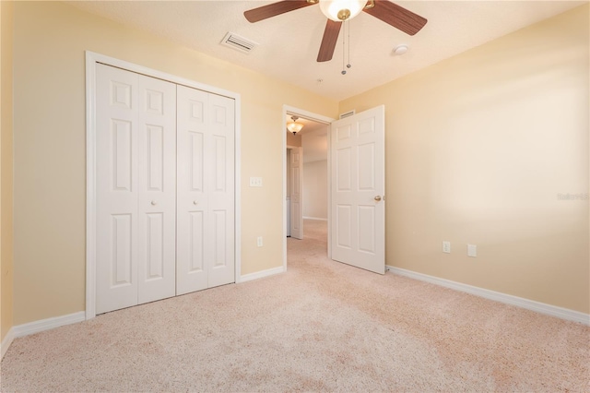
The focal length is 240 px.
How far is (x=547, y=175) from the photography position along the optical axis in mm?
1978

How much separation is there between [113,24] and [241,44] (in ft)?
3.46

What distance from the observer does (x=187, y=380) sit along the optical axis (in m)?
1.25

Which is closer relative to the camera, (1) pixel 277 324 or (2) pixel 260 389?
(2) pixel 260 389

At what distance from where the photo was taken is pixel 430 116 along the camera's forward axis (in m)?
2.72

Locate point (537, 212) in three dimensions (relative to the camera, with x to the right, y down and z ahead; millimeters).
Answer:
(2076, 138, 2021)

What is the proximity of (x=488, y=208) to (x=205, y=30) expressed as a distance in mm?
3126

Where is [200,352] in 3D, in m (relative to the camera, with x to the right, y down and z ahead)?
(-0.59, 0.97, 1.47)

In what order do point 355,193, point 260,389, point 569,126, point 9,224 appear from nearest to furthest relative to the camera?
1. point 260,389
2. point 9,224
3. point 569,126
4. point 355,193

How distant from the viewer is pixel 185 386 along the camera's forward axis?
121 cm

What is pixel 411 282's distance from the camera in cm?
268

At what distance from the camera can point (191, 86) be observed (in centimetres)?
238

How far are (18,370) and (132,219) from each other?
42.8 inches

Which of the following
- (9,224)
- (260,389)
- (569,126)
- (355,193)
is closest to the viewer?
(260,389)

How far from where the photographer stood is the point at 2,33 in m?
1.48

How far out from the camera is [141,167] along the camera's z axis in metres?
2.12

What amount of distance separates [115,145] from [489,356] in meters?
3.09

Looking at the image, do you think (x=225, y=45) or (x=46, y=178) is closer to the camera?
(x=46, y=178)

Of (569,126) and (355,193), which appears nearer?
(569,126)

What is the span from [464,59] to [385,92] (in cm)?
88

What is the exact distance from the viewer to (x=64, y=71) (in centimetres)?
181

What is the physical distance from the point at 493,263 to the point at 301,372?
212 centimetres

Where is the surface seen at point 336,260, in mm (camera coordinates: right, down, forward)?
(630, 963, 3553)
